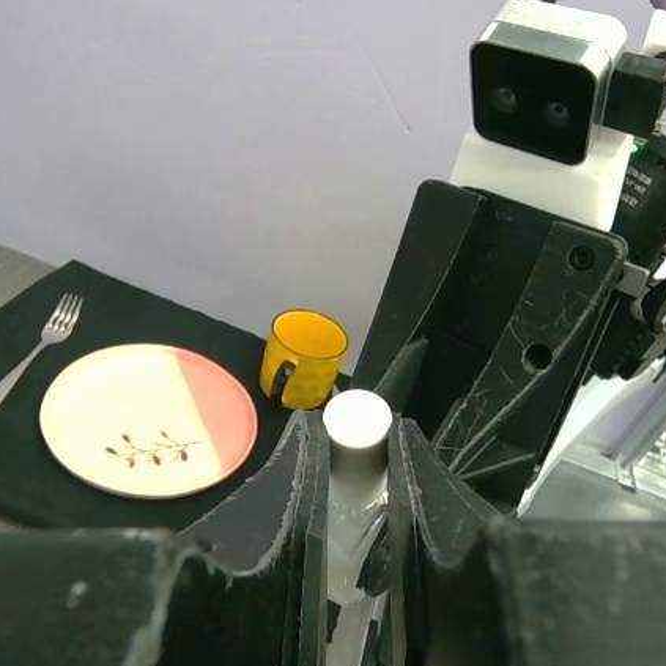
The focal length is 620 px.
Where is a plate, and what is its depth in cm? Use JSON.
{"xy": [148, 421], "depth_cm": 62.1}
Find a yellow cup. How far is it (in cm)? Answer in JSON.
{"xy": [306, 345], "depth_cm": 69.2}
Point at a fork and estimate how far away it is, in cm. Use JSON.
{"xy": [62, 321], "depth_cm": 69.4}
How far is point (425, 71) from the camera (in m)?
0.63
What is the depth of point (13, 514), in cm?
50.6
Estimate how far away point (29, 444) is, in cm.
56.0
